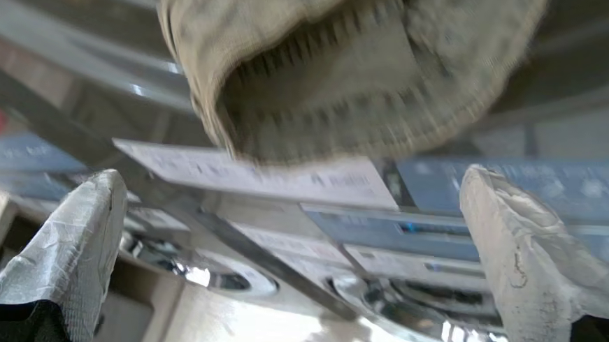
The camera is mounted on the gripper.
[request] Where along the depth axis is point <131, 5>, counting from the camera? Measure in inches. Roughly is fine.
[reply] ~11 in
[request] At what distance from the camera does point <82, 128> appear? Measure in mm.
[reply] ~429 mm
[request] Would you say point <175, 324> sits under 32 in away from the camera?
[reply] no
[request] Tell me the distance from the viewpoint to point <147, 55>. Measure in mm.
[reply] ~317 mm
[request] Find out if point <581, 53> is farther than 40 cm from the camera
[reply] no
